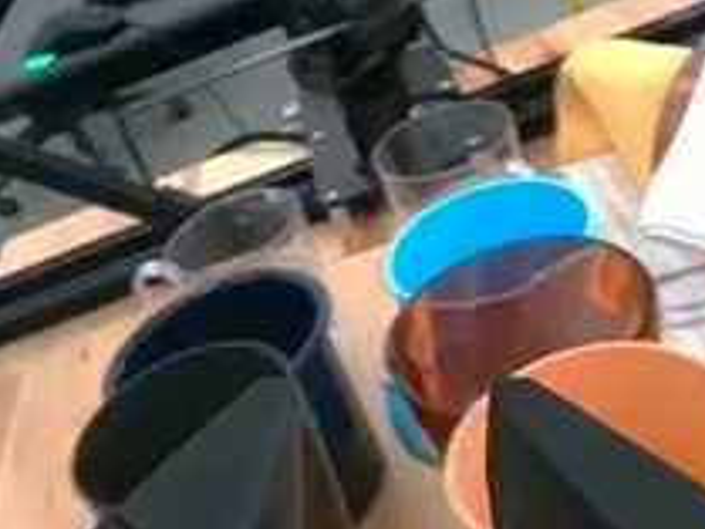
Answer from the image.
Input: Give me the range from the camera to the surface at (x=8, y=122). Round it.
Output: Around 116 cm.
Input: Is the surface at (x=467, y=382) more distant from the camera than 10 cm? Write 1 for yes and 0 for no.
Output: 1
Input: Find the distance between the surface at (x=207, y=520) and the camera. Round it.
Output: Around 7 cm.
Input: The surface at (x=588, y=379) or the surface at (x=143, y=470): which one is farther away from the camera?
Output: The surface at (x=143, y=470).
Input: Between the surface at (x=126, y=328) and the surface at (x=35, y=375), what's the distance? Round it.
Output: Around 7 cm.
